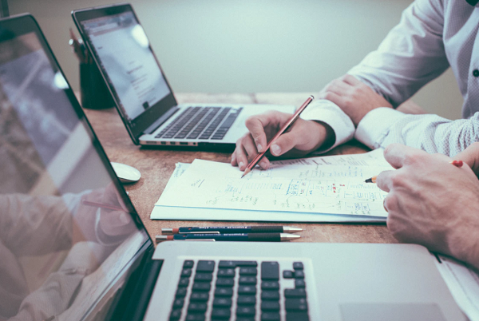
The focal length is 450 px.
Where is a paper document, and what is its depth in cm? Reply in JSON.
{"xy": [284, 187], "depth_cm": 52.6}
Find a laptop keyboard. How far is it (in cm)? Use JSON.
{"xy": [200, 124], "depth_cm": 72.4}
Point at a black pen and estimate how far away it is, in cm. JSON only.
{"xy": [232, 238], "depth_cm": 43.7}
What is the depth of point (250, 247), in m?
0.407
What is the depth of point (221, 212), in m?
0.484
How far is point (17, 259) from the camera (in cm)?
33.0
